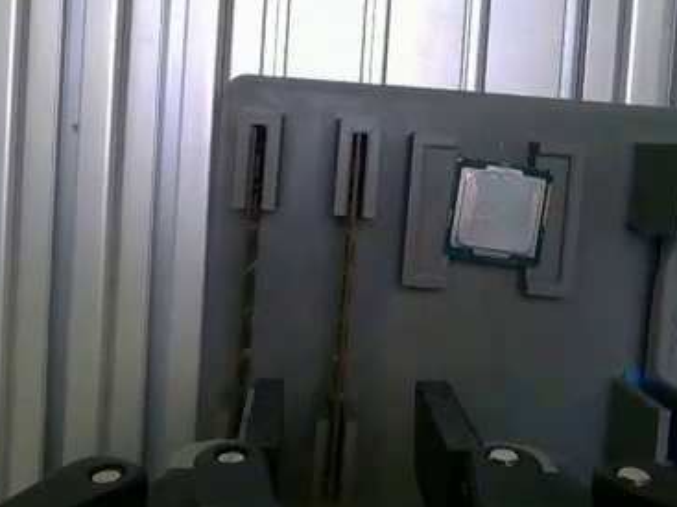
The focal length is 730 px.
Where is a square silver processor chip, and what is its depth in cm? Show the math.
Pixel: (497, 218)
Opposite edges: (491, 258), (506, 165)
Size in pixels = √((506 − 491)² + (258 − 165)²) = 94 px
Actual size ≈ 3.5 cm
Distance from the camera = focal length × actual size ÷ size in pixels = 730 × 3.5 ÷ 94 = 27.2 cm
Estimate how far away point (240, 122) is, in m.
0.257
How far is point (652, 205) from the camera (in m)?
0.261
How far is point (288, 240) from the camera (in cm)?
27.9
